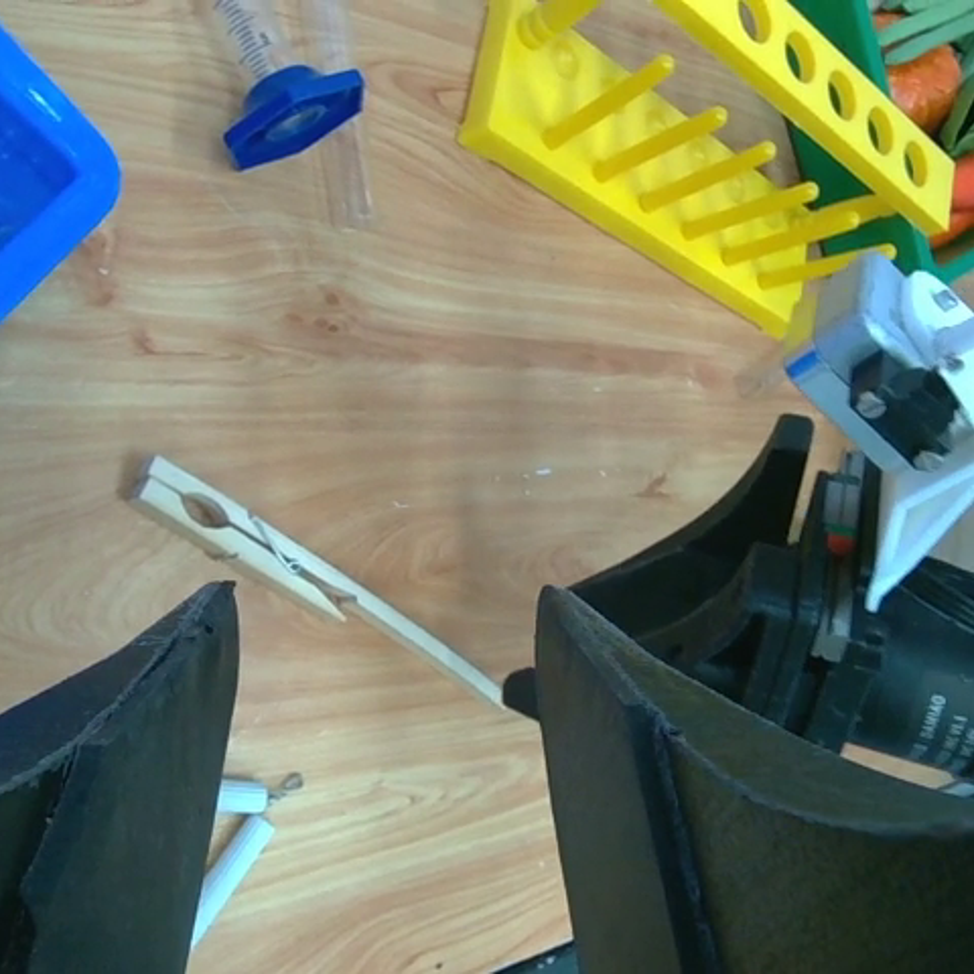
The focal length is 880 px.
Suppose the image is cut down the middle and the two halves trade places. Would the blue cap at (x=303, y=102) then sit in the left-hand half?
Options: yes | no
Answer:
no
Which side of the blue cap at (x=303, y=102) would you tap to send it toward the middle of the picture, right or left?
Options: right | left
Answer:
left
